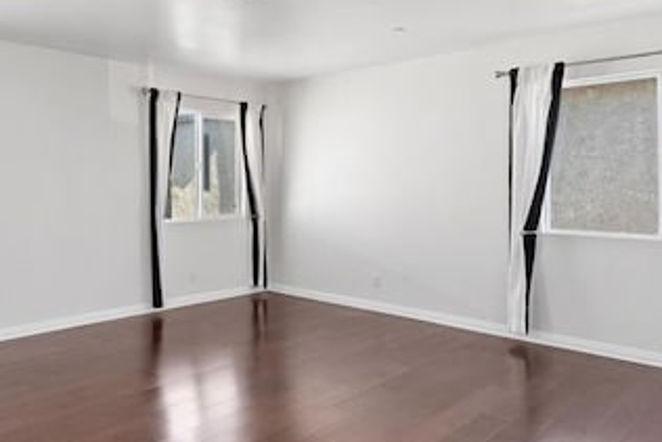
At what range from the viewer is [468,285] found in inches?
221

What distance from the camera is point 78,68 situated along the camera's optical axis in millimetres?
4905

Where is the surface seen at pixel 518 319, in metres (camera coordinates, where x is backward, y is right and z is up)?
(-5.23, 1.47, -0.79)

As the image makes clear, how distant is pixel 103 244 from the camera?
521 cm

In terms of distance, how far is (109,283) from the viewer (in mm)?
5284

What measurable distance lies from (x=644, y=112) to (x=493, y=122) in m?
1.07

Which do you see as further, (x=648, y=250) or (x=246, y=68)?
(x=246, y=68)

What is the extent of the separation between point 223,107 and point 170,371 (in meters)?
3.36

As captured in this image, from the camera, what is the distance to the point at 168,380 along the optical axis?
3767 mm

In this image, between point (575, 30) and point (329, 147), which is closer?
point (575, 30)

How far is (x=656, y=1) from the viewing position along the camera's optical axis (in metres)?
4.28

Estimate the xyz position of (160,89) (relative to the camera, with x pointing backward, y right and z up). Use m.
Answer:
(-5.56, -1.76, 1.35)

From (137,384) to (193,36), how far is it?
2.74 meters

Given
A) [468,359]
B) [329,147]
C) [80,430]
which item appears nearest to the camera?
[80,430]

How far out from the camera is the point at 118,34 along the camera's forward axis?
433 cm

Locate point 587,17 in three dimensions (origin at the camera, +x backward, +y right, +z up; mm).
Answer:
(-4629, 1834, 1527)

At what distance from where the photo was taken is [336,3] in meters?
3.87

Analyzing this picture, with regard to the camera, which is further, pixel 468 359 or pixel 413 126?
pixel 413 126

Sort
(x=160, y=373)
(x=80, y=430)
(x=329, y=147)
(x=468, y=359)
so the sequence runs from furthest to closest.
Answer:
(x=329, y=147) > (x=468, y=359) > (x=160, y=373) > (x=80, y=430)

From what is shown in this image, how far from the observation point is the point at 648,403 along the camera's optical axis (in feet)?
12.9

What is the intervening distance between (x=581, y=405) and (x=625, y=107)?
7.72 ft

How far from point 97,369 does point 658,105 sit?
4.50 meters

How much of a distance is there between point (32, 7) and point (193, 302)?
11.5 feet
